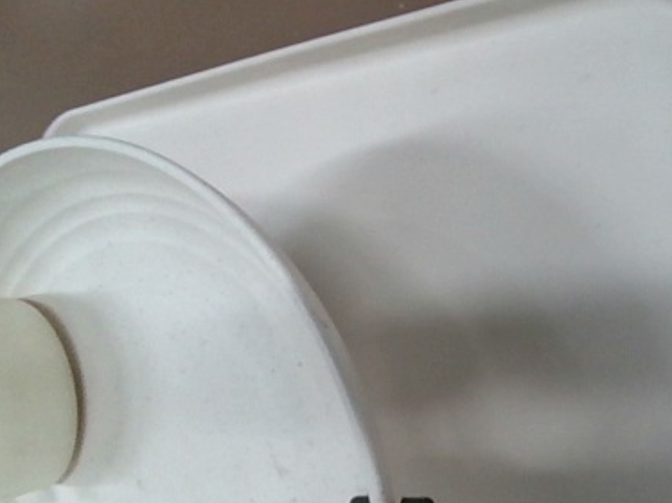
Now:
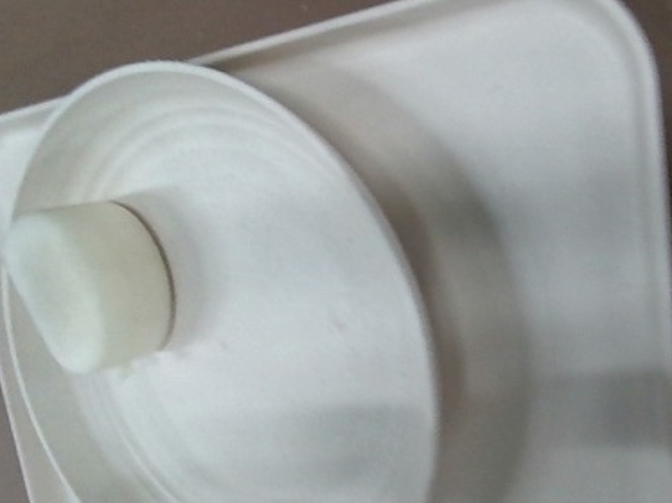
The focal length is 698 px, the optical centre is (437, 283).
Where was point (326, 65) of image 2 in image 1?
[416, 56]
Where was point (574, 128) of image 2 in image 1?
[663, 111]
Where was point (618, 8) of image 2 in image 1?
out of view
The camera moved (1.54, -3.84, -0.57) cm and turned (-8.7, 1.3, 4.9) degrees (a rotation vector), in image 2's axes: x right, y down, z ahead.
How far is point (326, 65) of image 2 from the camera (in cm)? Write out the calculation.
In image 1: (416, 56)
Lens distortion: small
Without the rotation = (416, 56) rotated by (8.7, -1.3, -4.9) degrees = (373, -65)
Shift in y = -65 - 65 = -130 px
Pixels from centre = -65 - 283 = -348 px
Depth = (focal length × move down - pixels from centre × move ahead) / shift = (698 × (-3.84) - (-348) × (-0.57)) / (-130) = (-2680.32 - 198.36) / (-130) = -2878.68 / (-130) = 22.1 cm
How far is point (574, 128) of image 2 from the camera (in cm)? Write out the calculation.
In image 1: (663, 111)
Lens distortion: small
Without the rotation = (663, 111) rotated by (8.7, -1.3, -4.9) degrees = (636, -24)
Shift in y = -24 - 128 = -152 px
Pixels from centre = -24 - 283 = -307 px
Depth = (focal length × move down - pixels from centre × move ahead) / shift = (698 × (-3.84) - (-307) × (-0.57)) / (-152) = (-2680.32 - 174.99) / (-152) = -2855.31 / (-152) = 18.8 cm
